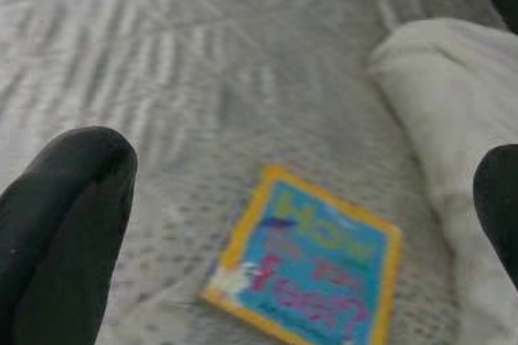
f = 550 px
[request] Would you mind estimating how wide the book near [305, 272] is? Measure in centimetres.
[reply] In reality, the book near [305, 272] is 17.3 centimetres wide.
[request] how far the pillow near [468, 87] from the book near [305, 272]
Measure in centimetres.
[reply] Going straight from the pillow near [468, 87] to the book near [305, 272] covers 31.7 centimetres.
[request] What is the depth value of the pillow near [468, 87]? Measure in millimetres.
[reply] The pillow near [468, 87] sits 675 millimetres from the camera.
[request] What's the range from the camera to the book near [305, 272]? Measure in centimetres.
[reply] In this image, the depth of the book near [305, 272] is roughly 53.2 centimetres.
